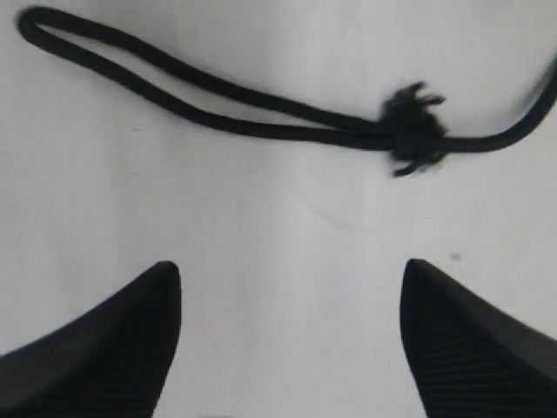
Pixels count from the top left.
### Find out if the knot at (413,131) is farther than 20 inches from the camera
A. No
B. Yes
A

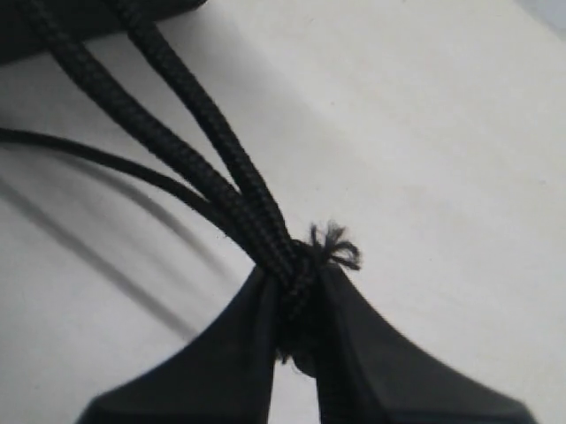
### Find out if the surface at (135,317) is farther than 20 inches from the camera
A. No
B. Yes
A

